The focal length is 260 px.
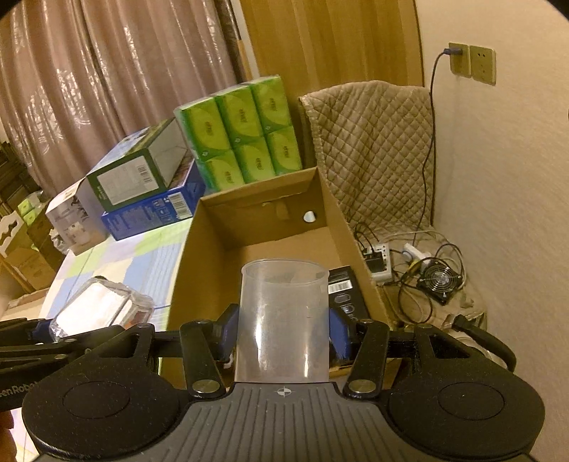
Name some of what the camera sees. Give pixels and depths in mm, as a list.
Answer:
- open cardboard box (256,210): 464 mm
- upright translucent cup (282,320): 117 mm

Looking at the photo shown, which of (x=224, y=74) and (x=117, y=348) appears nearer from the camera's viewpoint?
(x=117, y=348)

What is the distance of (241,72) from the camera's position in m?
1.27

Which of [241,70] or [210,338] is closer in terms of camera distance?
[210,338]

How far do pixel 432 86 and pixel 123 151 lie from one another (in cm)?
88.0

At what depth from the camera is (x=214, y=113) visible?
527mm

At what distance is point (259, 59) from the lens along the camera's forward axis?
1.957ft

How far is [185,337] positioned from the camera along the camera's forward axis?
81 millimetres

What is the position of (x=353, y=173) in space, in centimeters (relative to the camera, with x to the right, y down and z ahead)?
(20.0, -16.8, 74.7)

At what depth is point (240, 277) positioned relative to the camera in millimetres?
454

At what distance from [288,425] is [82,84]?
1.87 metres

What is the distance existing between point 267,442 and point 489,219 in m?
0.77

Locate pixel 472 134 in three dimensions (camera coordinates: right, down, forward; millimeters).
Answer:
(493, -264, 542)

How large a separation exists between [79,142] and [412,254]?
1.96m

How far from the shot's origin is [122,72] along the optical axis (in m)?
1.14

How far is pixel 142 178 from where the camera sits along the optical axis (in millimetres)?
560

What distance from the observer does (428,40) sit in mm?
543

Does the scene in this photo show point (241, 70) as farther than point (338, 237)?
Yes
